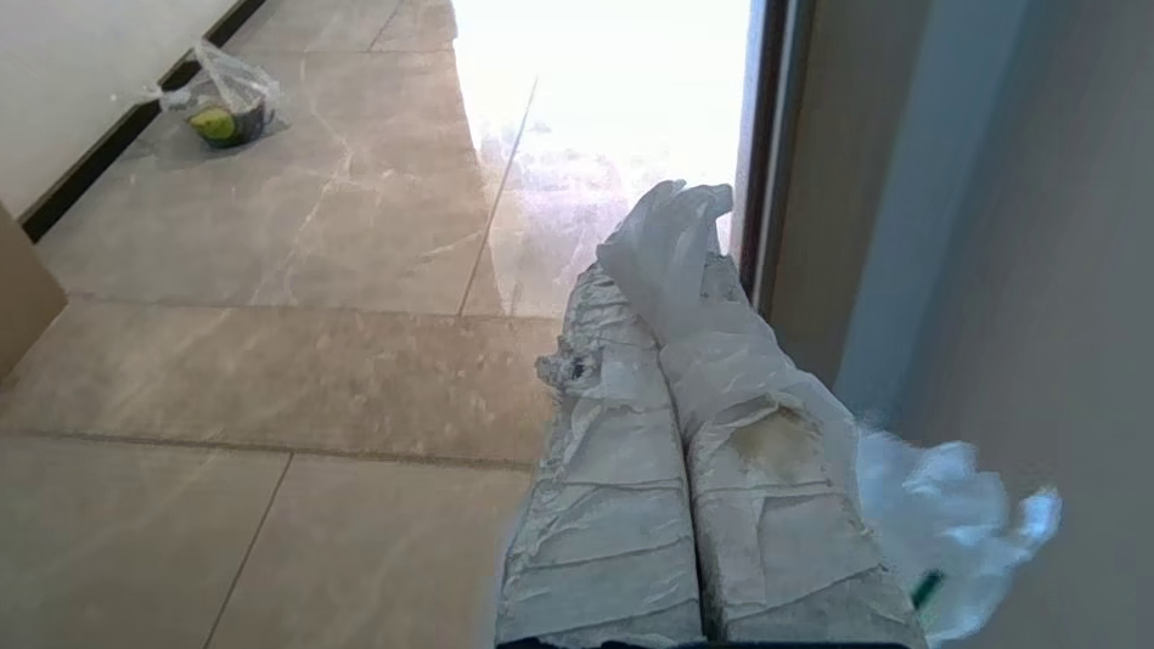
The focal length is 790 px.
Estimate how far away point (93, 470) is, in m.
1.01
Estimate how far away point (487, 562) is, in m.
0.89
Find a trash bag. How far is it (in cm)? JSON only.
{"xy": [231, 99], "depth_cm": 149.2}
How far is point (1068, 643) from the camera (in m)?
0.48
